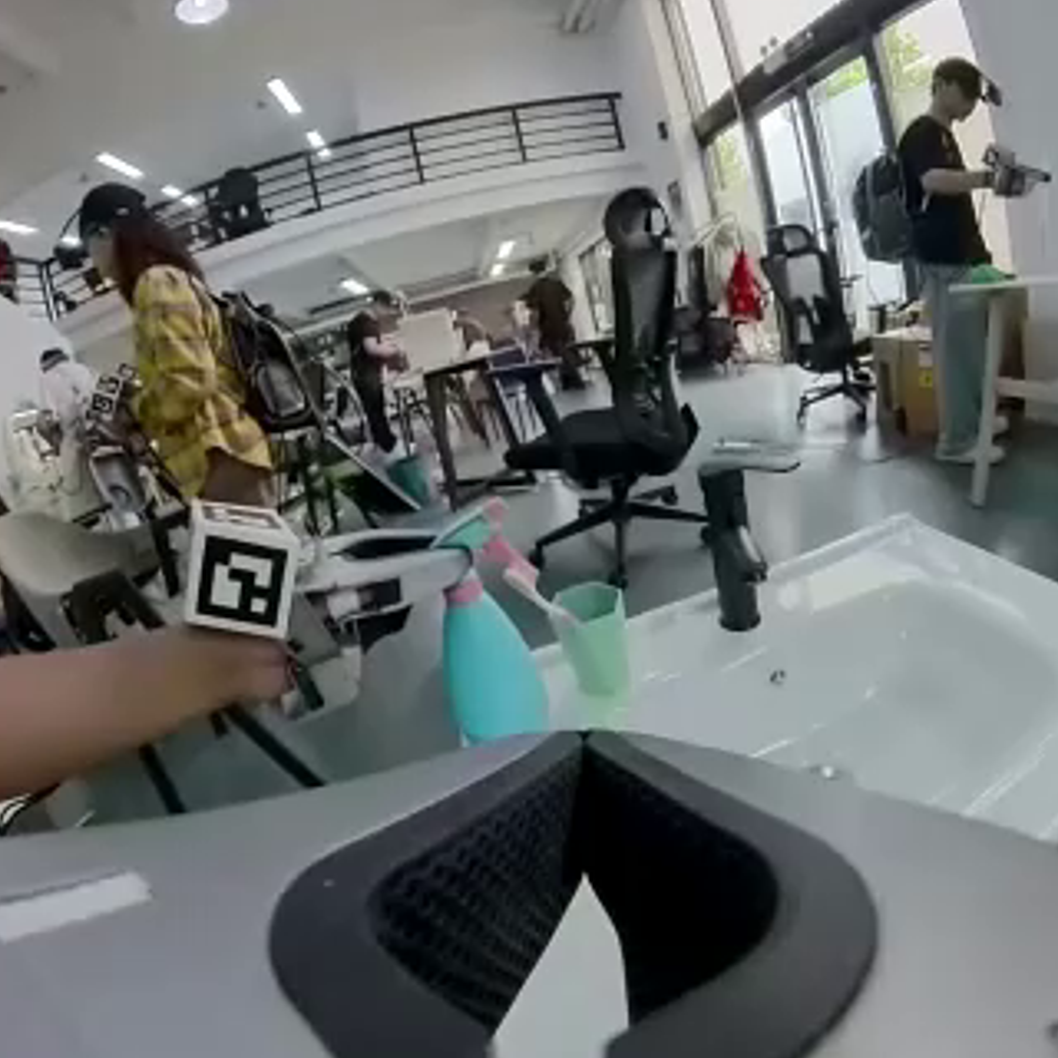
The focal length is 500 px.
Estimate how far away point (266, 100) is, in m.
5.415
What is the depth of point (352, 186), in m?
5.096
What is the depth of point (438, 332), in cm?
237.7
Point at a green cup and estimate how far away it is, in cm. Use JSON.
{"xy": [593, 643], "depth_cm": 44.6}
